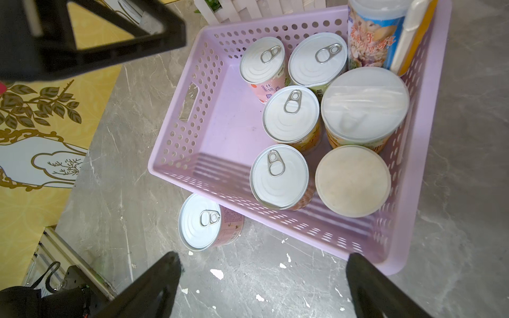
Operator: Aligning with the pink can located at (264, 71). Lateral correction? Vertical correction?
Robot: Just 0.1 inches to the right and 3.1 inches up.
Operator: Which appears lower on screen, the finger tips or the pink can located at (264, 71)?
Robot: In the photo, the finger tips appear lower than the pink can located at (264, 71).
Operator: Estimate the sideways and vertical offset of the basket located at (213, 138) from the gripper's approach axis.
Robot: To line the gripper up with the basket located at (213, 138) in its own frame, it should move 3.8 inches to the left and 1.4 inches down.
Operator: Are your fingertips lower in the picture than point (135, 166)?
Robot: Yes.
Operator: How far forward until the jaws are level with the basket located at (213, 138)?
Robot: 10.8 inches ahead.
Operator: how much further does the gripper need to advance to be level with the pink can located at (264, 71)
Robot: It's 9.3 inches.
